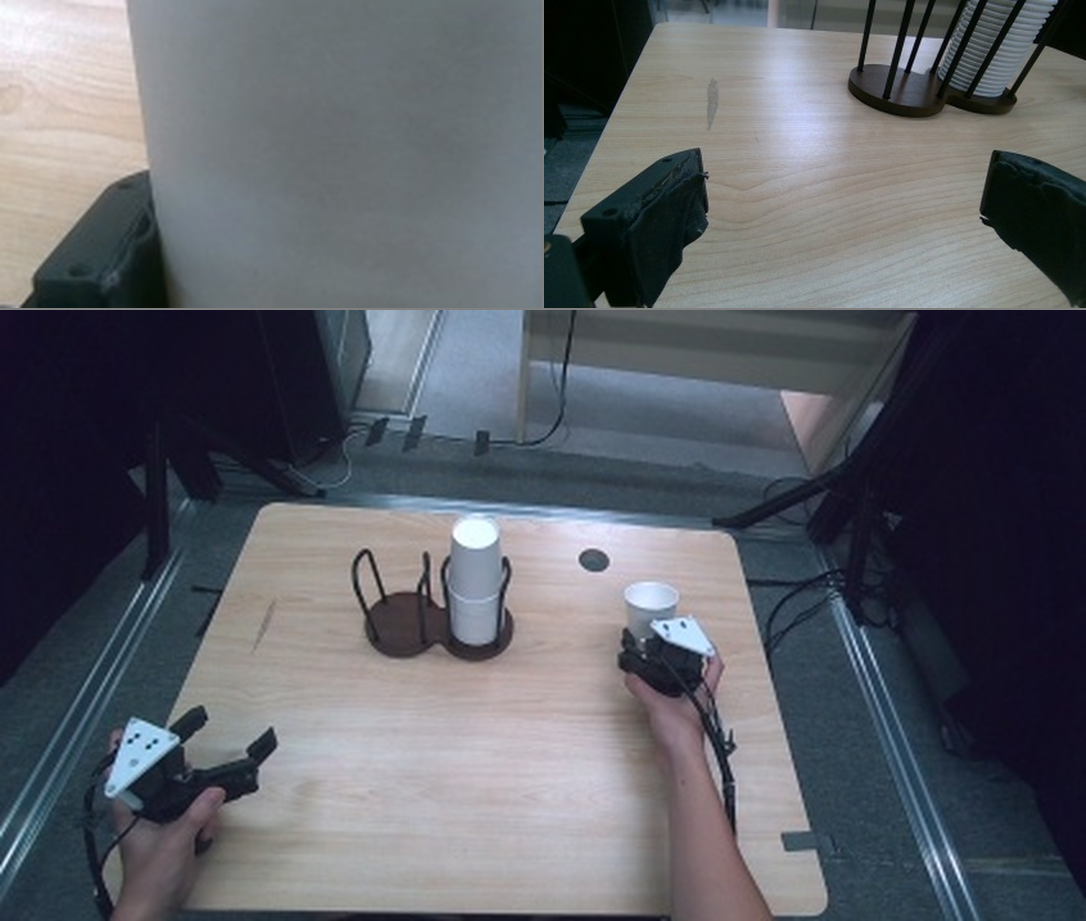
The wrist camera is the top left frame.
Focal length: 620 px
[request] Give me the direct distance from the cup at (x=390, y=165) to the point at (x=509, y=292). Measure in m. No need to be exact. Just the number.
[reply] 0.02
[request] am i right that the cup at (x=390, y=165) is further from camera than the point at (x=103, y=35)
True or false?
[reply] false
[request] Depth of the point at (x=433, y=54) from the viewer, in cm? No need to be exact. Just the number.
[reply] 5
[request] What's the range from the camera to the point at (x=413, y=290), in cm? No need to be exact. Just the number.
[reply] 6
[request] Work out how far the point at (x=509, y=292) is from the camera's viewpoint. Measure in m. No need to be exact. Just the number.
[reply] 0.06
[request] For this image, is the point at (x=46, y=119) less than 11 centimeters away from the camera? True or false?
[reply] false
